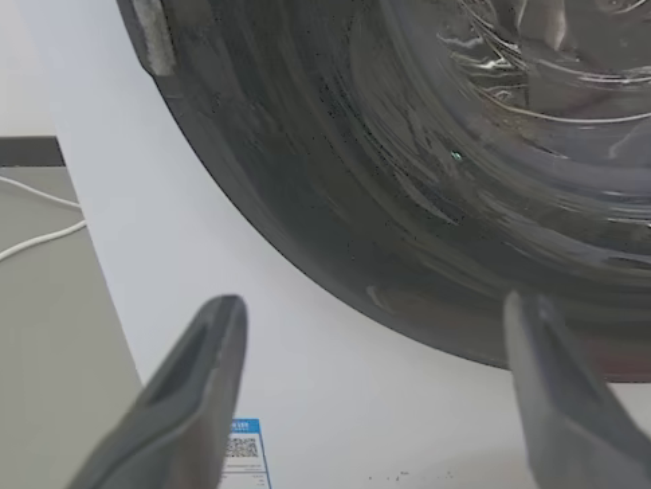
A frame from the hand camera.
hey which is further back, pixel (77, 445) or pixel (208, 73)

pixel (77, 445)

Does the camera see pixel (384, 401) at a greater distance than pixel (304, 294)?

yep

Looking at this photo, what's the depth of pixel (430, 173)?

about 324 millimetres

